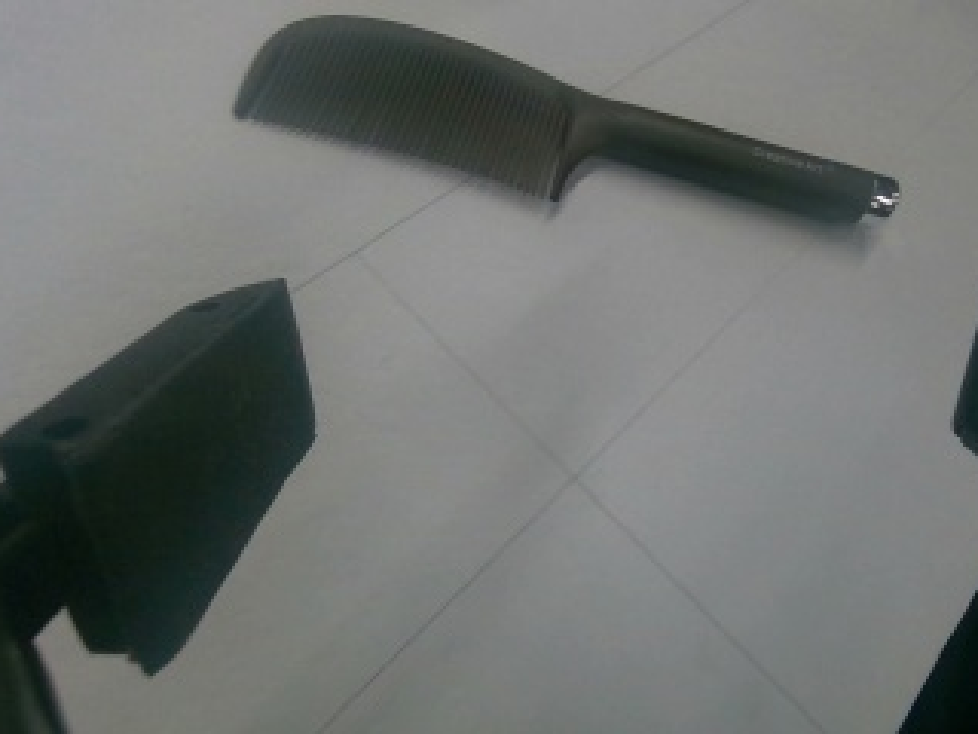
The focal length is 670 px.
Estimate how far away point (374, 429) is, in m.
0.178
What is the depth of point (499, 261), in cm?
20.6
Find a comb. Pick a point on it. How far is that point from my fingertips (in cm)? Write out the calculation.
Where the fingertips would meet: at (619, 338), depth ≈ 10.8 cm
Comb: at (554, 117), depth ≈ 22.2 cm
Forward = object depth - fingertip depth = 22.2 - 10.8 = 11.4 cm
Right of the fingertips ≈ -1.7 cm
Down from the fingertips ≈ -7.9 cm
Distance = √(forward² + right² + down²) = √(11.4² + (-1.7)² + (-7.9)²) = 14.0 cm
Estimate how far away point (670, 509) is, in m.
0.187
